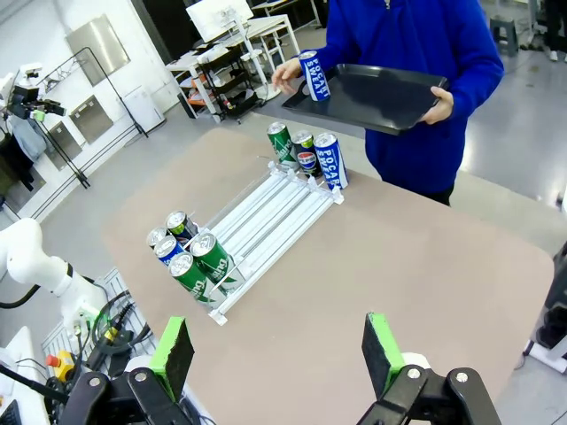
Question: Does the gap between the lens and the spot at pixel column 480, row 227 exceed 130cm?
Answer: Nope

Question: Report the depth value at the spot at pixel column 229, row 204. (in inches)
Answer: 32.4in

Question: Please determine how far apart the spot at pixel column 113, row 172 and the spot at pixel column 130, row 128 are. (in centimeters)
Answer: 83.7cm

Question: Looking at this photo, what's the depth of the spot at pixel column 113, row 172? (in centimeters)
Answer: 352.4cm

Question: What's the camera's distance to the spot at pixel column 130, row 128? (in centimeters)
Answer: 400.4cm

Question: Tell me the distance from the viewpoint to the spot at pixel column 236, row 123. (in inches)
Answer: 124.7in

